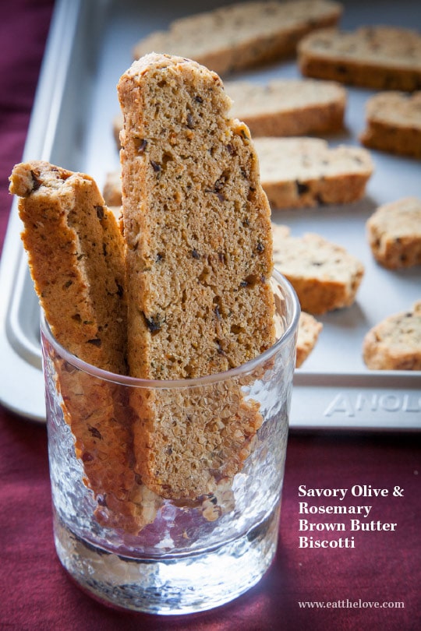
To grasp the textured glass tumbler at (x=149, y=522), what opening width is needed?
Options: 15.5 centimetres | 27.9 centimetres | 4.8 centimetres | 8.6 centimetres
8.6 centimetres
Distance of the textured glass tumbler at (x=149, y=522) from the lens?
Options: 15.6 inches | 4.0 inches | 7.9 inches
15.6 inches
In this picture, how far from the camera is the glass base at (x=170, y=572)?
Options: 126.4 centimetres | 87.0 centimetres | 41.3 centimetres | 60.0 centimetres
41.3 centimetres
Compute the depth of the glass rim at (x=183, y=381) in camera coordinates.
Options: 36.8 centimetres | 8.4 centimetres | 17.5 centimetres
36.8 centimetres
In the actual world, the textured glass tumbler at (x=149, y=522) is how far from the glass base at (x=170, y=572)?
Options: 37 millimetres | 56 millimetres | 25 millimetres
25 millimetres
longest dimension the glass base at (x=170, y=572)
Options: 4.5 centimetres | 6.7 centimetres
6.7 centimetres
